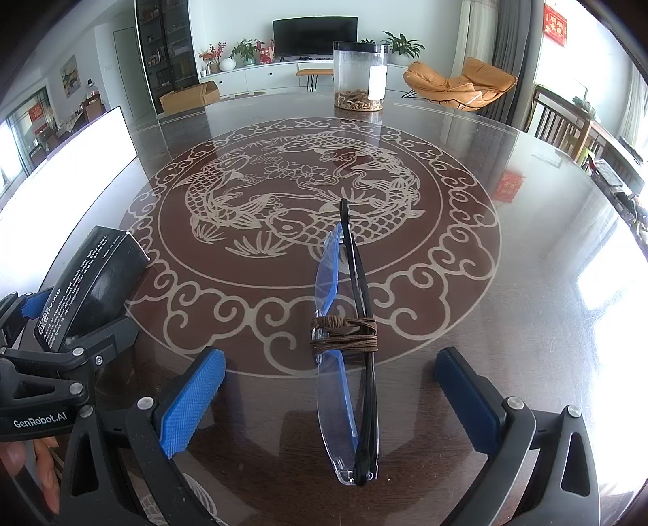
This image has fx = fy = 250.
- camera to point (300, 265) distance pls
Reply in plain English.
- From the lens, point (300, 265) is about 15 centimeters away.
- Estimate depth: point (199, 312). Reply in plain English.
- The camera is separated from point (199, 312) by 13 centimeters.
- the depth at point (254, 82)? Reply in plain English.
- From the lens, point (254, 82) is about 205 centimeters away.
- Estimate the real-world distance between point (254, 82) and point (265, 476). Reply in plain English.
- Straight-line distance, point (254, 82) to point (265, 476): 311 centimeters.
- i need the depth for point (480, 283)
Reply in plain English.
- The distance between the camera and point (480, 283) comes out to 14 centimeters.
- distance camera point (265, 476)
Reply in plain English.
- Along the camera's viewing axis, point (265, 476) is 9 centimeters out.
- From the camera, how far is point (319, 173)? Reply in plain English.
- The photo places point (319, 173) at a depth of 21 centimeters.
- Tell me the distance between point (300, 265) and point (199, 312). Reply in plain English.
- The vector from point (300, 265) to point (199, 312) has a length of 7 centimeters.
